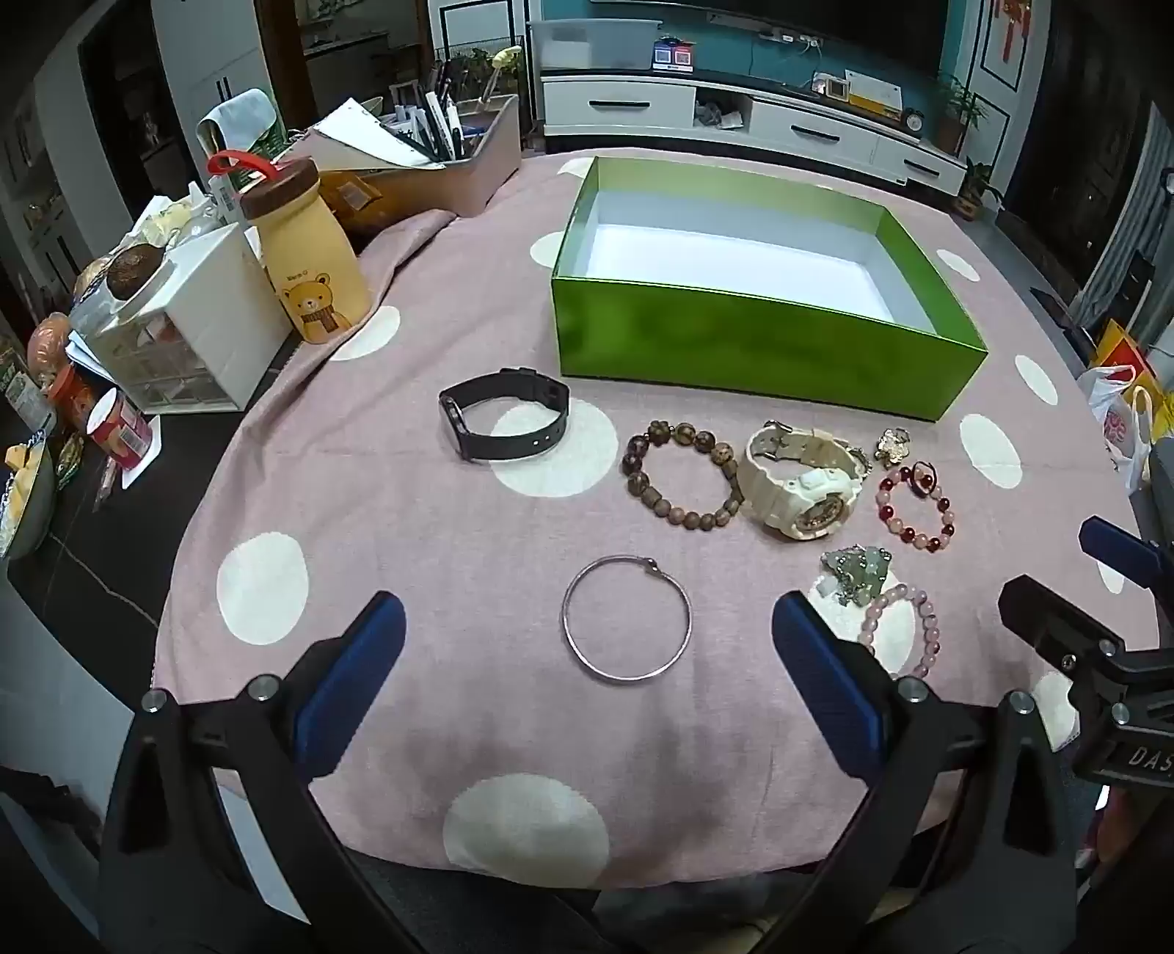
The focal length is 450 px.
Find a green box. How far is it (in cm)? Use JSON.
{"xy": [878, 329], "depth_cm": 20.4}
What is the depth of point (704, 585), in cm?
20.5
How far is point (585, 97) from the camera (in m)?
1.330
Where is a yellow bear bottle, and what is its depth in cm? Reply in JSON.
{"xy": [312, 266], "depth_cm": 25.8}
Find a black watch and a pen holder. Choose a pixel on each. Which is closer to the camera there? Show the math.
Black watch: pixel (511, 382), depth ~ 26.1 cm
Pen holder: pixel (368, 203), depth ~ 34.3 cm
Depths: 26.1 < 34.3
Closer to the camera: black watch
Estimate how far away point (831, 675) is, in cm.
7.5
